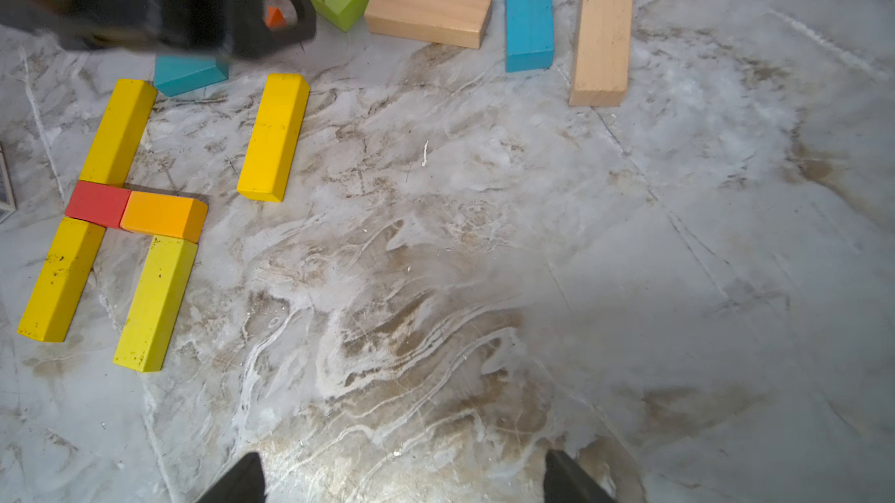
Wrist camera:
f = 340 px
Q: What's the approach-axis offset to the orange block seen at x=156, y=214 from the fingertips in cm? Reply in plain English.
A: The approach depth from the fingertips to the orange block seen at x=156, y=214 is about 18.3 cm.
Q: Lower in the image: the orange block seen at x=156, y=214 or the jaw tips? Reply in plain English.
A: The jaw tips are lower in the image.
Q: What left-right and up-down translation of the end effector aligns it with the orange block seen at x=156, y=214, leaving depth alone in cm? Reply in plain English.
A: You point straight at the orange block seen at x=156, y=214 after moving 19.0 cm to the left and 1.4 cm up.
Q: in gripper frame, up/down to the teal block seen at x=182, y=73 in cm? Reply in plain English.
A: The up/down offset of the teal block seen at x=182, y=73 from the tool axis, in the gripper's own frame, is 10.3 cm up.
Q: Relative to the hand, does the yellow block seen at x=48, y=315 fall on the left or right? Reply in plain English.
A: For alignment with the yellow block seen at x=48, y=315, the direction of travel is left.
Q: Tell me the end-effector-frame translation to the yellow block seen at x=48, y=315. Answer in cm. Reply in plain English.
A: Using the gripper's own axes, the move from the fingertips to the yellow block seen at x=48, y=315 is 27.4 cm to the left, 5.1 cm down and 15.4 cm forward.
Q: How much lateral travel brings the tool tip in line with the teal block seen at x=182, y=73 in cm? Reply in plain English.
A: The lateral offset of the teal block seen at x=182, y=73 from the gripper fingertips is 18.7 cm to the left.
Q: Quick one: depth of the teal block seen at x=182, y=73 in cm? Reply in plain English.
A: By my estimate, the teal block seen at x=182, y=73 is 28.0 cm from the camera.
